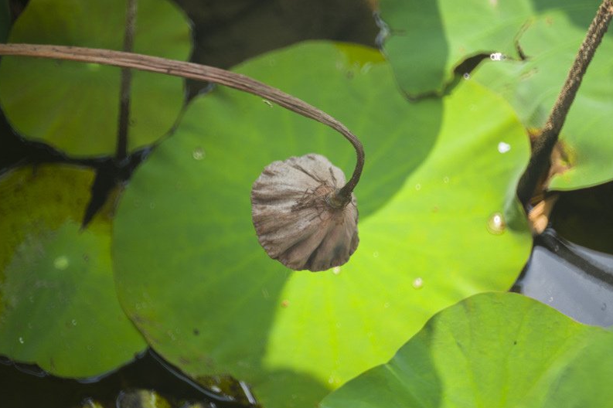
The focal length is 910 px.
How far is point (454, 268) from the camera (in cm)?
80.4
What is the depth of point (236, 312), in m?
0.800
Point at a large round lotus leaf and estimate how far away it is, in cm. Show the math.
Location: (398, 227)
Edges: (123, 304), (525, 137)
Apparent size = √((525 − 123)² + (304 − 137)²) = 435 px
True size ≈ 39.0 cm
Depth = focal length × true size / apparent size = 910 × 39.0 / 435 = 81.6 cm
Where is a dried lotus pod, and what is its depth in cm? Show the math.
Location: (304, 214)
Edges: (277, 161), (332, 266)
Apparent size = √((332 − 277)² + (266 − 161)²) = 119 px
True size ≈ 9.0 cm
Depth = focal length × true size / apparent size = 910 × 9.0 / 119 = 68.8 cm
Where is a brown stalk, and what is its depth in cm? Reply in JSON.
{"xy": [564, 101], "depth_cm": 75.8}
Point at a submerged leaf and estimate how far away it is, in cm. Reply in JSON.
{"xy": [35, 274], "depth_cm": 82.6}
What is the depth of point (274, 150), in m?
0.830
